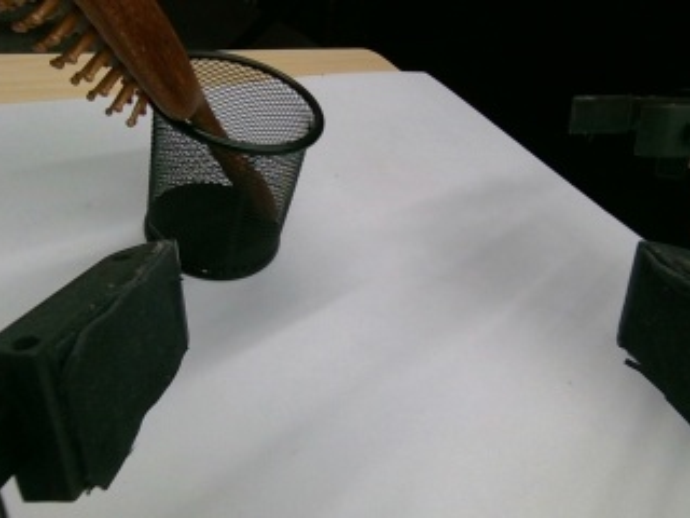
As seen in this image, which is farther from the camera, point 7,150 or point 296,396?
point 7,150

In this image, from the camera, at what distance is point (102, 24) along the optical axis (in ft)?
0.52

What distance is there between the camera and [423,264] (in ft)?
1.17

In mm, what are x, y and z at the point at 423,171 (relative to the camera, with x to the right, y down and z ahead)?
(77, -85, 450)

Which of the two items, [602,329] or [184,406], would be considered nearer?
[184,406]

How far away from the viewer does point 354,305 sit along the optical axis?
11.99 inches

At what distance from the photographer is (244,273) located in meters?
0.29

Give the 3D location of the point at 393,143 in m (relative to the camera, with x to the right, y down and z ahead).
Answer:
(0.049, -0.115, 0.466)

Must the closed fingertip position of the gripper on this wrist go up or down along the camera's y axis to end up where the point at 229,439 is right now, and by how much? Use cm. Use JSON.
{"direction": "down", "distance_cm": 8.2}

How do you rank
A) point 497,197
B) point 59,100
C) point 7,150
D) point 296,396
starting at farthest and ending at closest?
1. point 497,197
2. point 59,100
3. point 7,150
4. point 296,396

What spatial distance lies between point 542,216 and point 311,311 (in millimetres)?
294

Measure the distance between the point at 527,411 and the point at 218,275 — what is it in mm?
209

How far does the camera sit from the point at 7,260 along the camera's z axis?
25.0cm

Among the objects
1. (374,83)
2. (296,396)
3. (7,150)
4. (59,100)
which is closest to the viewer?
(296,396)

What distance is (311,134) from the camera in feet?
0.79

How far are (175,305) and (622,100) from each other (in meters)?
0.32

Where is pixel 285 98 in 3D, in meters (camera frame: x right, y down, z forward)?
(-0.034, -0.094, 0.275)

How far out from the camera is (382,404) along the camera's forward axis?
0.26m

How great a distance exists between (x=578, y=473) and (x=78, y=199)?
0.34m

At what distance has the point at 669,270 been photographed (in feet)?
0.26

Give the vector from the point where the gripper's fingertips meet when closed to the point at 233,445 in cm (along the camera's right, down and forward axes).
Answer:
(-6.8, 8.5, 11.0)

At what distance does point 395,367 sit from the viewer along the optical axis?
0.28 m

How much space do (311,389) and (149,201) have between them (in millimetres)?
141

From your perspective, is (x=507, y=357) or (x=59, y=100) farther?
(x=59, y=100)

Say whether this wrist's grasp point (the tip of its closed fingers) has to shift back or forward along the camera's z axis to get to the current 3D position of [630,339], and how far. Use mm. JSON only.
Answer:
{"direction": "back", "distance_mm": 25}

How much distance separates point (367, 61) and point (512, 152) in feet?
0.79

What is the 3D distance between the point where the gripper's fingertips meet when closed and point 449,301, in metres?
0.23
